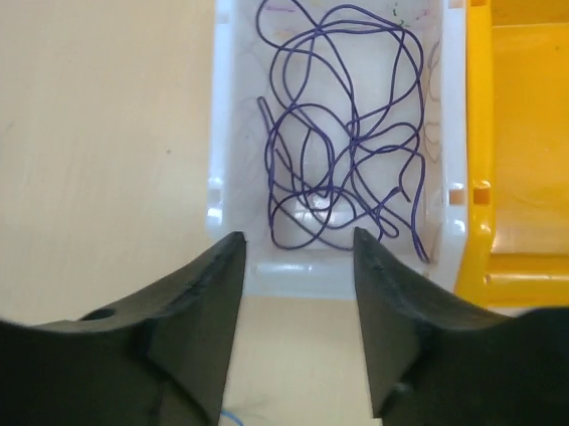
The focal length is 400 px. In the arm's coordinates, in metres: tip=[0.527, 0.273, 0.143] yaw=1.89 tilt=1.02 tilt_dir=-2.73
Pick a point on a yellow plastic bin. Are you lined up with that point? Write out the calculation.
Yellow plastic bin: at (550, 6)
Where the gripper would land if lowered vertically: (332, 240)
Error right in the picture ≈ 0.130 m
Error up in the picture ≈ 0.129 m
Picture right, in the arm's axes = (cos(yaw), sin(yaw)) = (cos(1.89), sin(1.89)) = (-0.314, 0.949)
Picture up, in the arm's axes = (-sin(yaw), cos(yaw)) = (-0.949, -0.314)
Move = error right × picture right + error up × picture up = 0.130 × (-0.314, 0.949) + 0.129 × (-0.949, -0.314) = (-0.163, 0.083) m
Goal = tip + move = (0.527, 0.273) + (-0.163, 0.083) = (0.364, 0.356) m
Length of the move = √((-0.163)² + 0.083²) = 0.183 m
Lined up (within 0.02 m)? 0.183 ≥ 0.02, so no
